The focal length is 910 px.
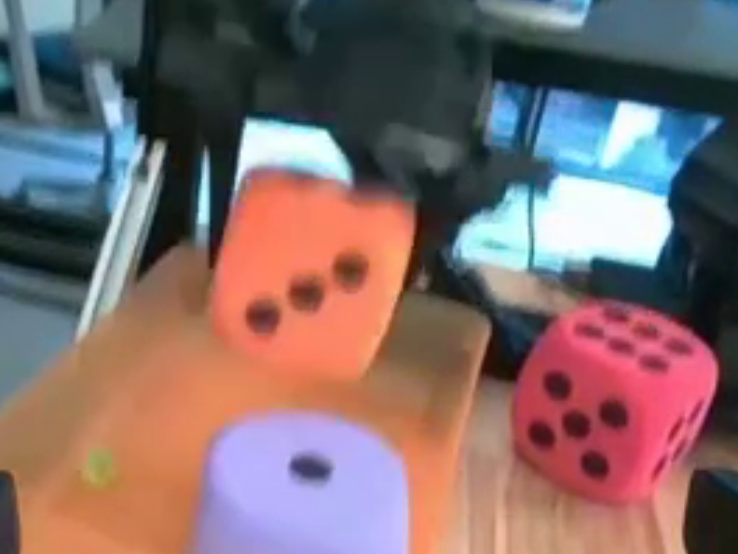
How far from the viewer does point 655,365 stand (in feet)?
1.582

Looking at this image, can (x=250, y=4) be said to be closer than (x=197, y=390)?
Yes

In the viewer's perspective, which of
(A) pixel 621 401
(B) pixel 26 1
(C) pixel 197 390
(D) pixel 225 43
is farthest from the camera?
(B) pixel 26 1

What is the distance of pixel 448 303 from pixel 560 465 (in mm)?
111

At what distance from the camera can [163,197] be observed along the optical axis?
1.832 ft

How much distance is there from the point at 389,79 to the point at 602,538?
257 mm

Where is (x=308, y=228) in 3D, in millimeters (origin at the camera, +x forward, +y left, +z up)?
(394, 27, 21)

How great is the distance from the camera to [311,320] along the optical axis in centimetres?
41.0

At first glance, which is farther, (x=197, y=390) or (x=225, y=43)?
(x=197, y=390)

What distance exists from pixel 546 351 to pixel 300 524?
0.702 feet

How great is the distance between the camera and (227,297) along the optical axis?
1.337 ft

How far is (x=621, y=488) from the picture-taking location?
1.576 ft

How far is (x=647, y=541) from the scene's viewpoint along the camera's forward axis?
18.55 inches

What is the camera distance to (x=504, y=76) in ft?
2.900

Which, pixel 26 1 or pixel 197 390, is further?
pixel 26 1

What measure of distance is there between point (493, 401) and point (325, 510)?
0.259 m

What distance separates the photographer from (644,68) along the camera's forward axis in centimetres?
84.4

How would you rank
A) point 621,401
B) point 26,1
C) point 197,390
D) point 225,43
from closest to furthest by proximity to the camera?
point 225,43 → point 621,401 → point 197,390 → point 26,1

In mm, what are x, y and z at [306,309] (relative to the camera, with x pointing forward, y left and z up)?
(411, 29, -15)

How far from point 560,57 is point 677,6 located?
32.7 cm

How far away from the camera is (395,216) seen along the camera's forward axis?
0.398 metres

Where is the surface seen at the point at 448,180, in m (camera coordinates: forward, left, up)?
(0.415, -0.035, 0.043)

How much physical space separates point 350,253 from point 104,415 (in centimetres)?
16.2
